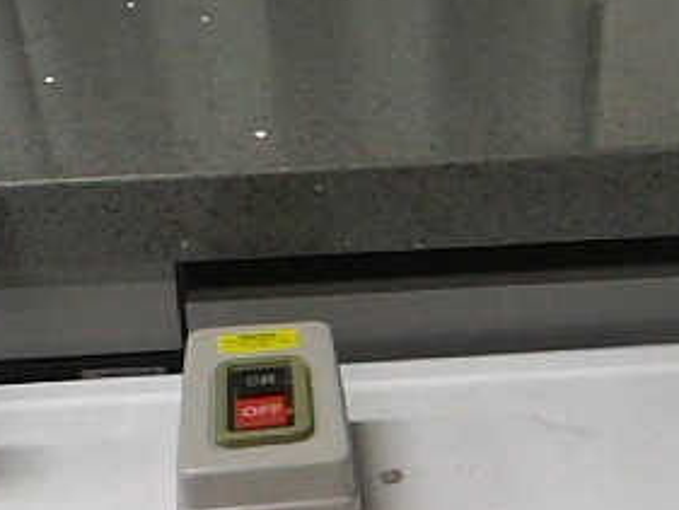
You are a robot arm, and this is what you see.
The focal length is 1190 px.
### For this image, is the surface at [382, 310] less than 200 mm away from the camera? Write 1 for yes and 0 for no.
0

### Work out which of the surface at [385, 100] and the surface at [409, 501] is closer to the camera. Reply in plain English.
Between the surface at [385, 100] and the surface at [409, 501], the one closer to the camera is the surface at [409, 501].

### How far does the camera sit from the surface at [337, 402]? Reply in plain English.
Looking through the camera, the surface at [337, 402] is about 408 mm away.

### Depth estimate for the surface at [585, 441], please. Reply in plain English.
The range from the camera to the surface at [585, 441] is 469 mm.

